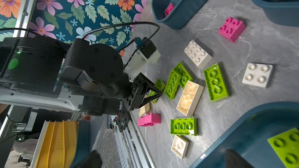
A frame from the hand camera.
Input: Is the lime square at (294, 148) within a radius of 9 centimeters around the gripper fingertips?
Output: no
